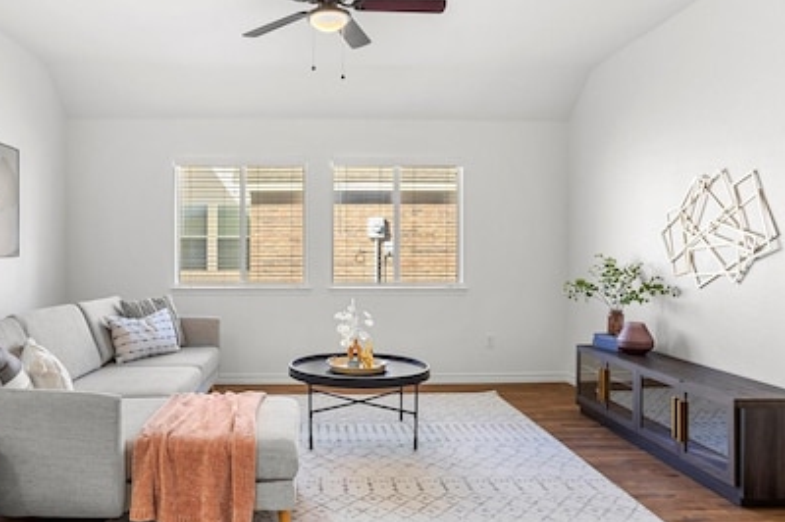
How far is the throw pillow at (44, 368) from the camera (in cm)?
298.4
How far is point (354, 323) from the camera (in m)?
4.020
